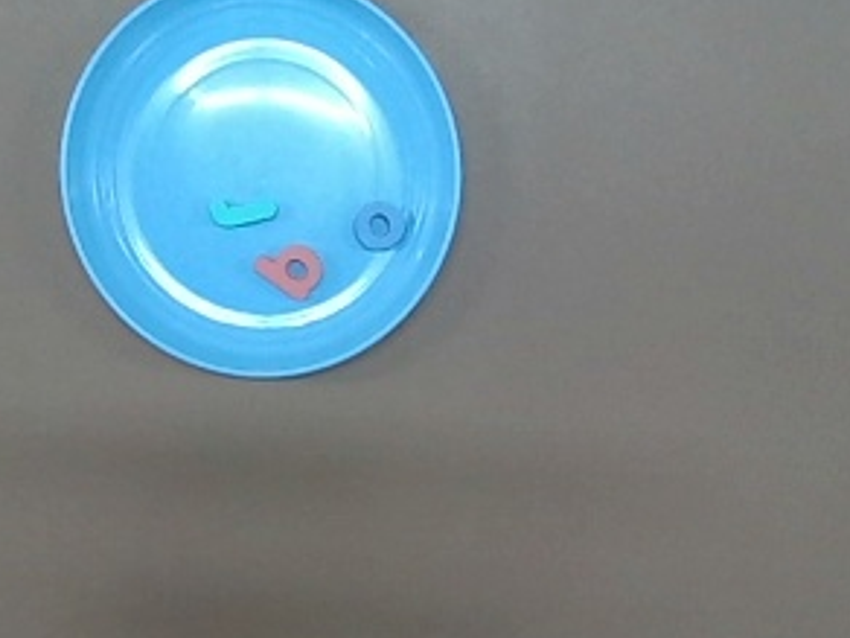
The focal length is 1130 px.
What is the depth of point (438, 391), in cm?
60.4
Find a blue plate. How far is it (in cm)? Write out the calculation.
Position in the image: (257, 144)
Edge pixels: (62, 173), (458, 173)
Apparent size = 458 - 62 = 396 px
True size ≈ 19.6 cm
Depth = focal length · true size / apparent size = 1130 · 19.6 / 396 = 55.9 cm
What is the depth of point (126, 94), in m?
0.56
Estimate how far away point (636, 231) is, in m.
0.59
